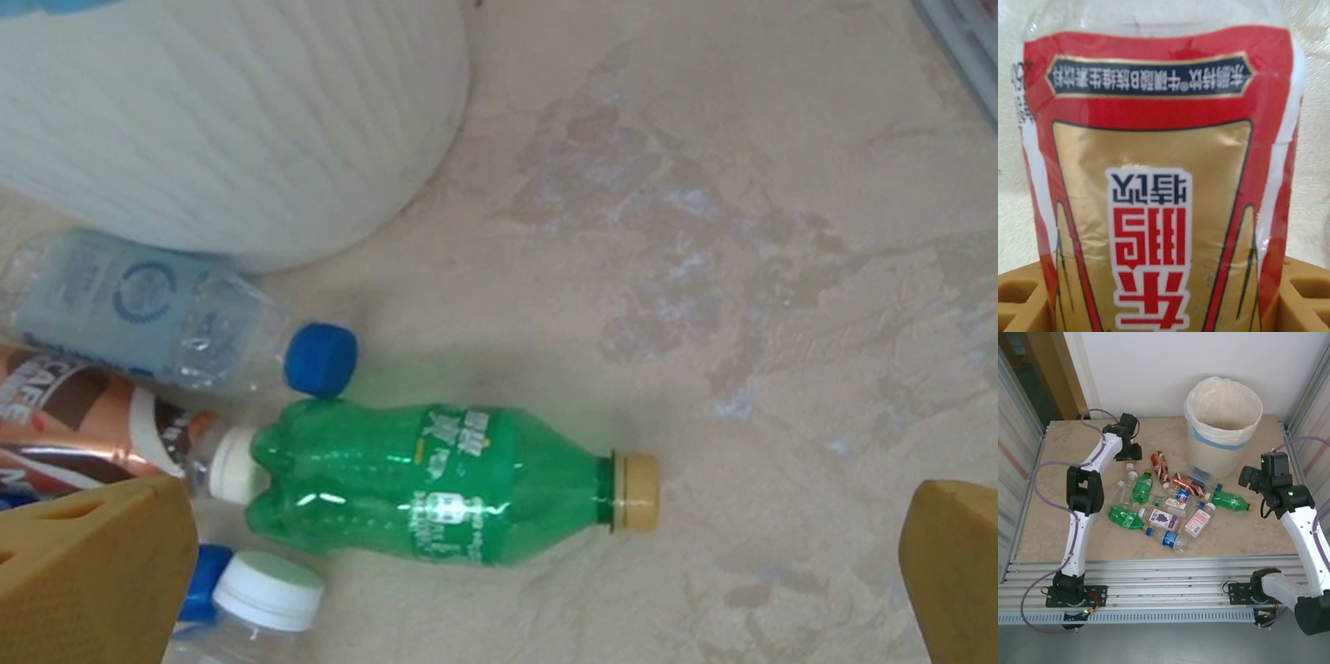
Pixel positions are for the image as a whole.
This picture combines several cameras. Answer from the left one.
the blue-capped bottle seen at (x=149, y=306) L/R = left
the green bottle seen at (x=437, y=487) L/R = left
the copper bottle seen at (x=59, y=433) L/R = left
